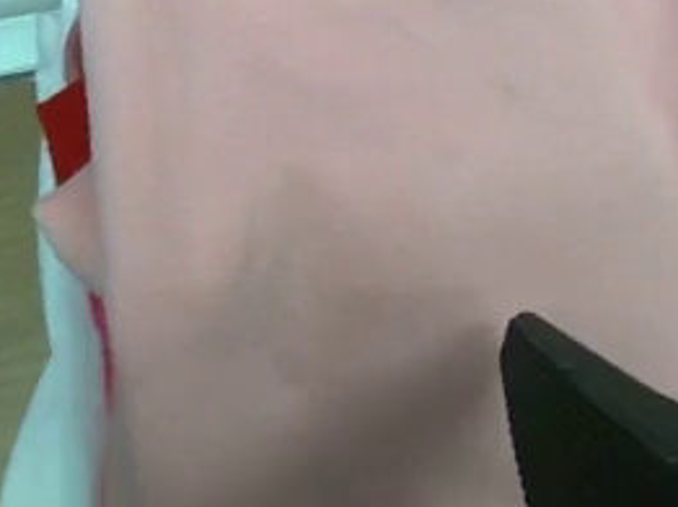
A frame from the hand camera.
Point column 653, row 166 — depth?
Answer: 7.2 inches
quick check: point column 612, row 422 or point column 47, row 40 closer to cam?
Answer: point column 612, row 422
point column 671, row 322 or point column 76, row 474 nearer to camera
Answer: point column 671, row 322
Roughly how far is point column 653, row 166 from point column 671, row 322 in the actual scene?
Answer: 1.1 inches
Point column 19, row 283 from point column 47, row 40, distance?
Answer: 3.0 inches
